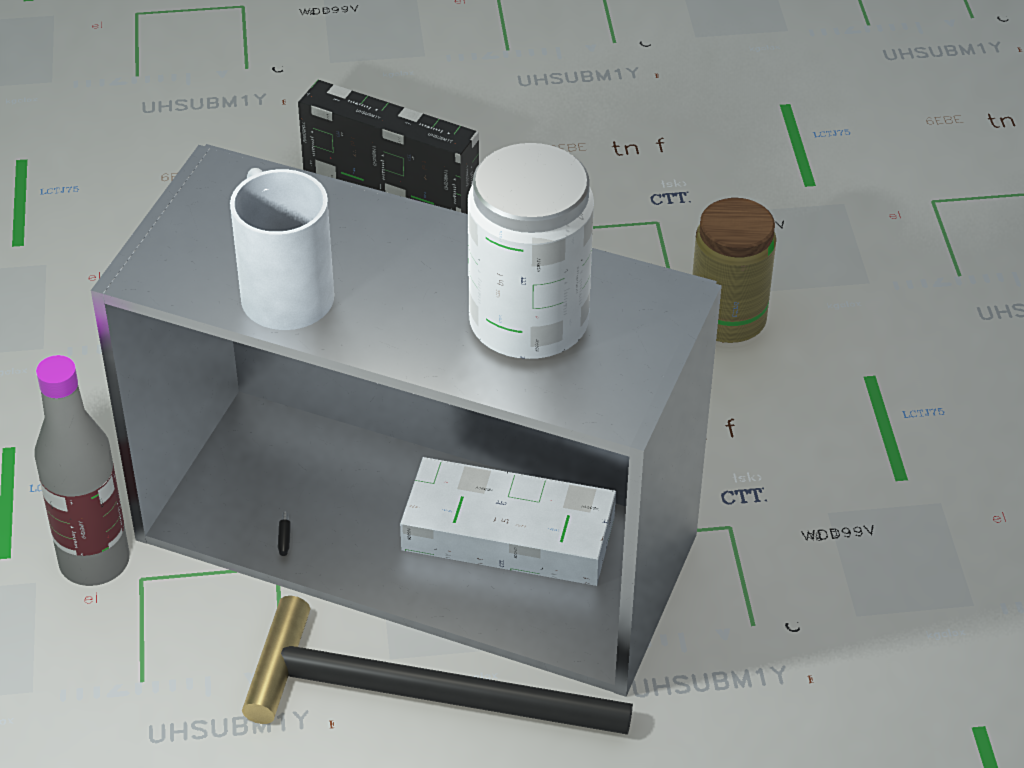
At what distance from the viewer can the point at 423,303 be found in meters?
1.72

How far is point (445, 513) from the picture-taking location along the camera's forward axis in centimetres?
190.6

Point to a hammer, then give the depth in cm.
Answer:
(409,681), 181.6 cm

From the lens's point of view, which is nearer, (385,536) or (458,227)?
(458,227)

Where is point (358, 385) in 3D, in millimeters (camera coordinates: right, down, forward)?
(-133, 1, 1981)

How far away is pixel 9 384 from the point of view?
2068mm

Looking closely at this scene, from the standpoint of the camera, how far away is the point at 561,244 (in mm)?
1597

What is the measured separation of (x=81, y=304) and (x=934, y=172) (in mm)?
846

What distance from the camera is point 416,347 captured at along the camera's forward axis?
1689 millimetres

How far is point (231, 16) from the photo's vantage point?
244.1 cm

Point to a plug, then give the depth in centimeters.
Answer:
(284, 534), 192.3 centimeters

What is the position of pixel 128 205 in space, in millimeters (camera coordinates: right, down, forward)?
(-375, -175, 2234)

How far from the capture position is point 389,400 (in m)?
1.98

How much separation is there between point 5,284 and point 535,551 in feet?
2.01

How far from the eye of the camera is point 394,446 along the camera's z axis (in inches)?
78.95

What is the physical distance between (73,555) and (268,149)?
1.867ft

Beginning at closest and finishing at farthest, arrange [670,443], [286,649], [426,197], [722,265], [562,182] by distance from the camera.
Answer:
[562,182]
[670,443]
[286,649]
[722,265]
[426,197]

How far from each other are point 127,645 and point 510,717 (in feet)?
1.05
